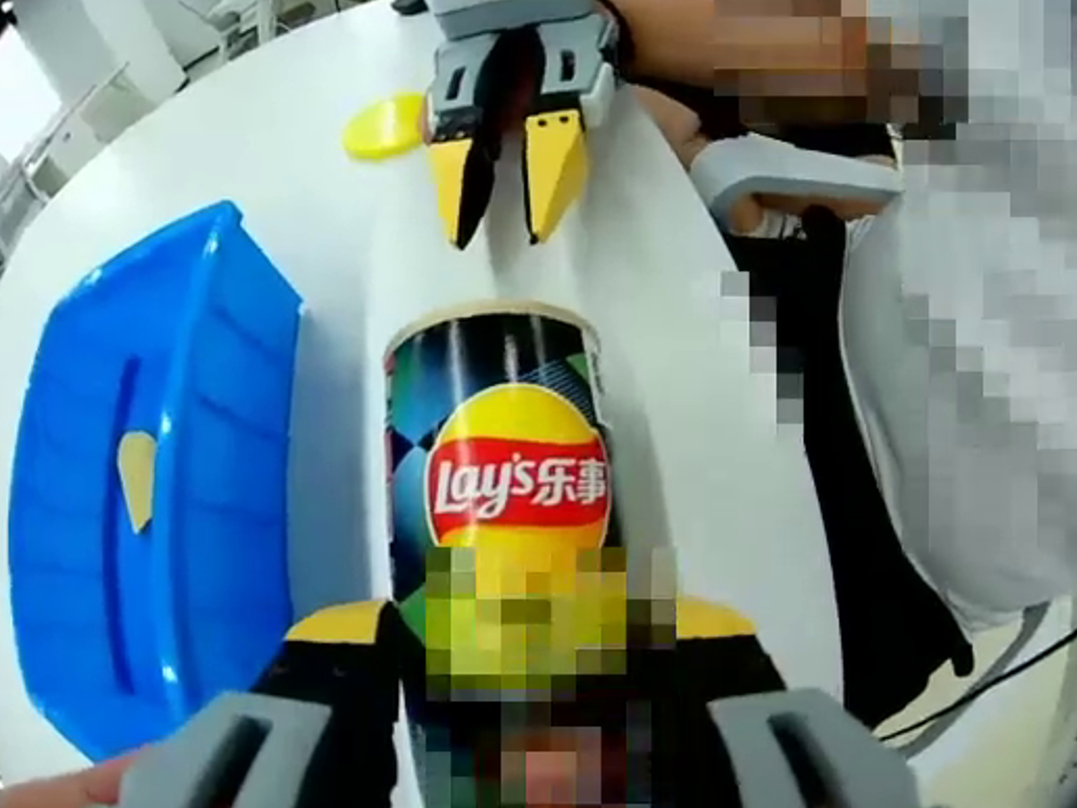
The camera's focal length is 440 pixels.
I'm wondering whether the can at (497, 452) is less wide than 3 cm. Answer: Nope.
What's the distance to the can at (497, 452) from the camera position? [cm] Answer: 10.0 cm.
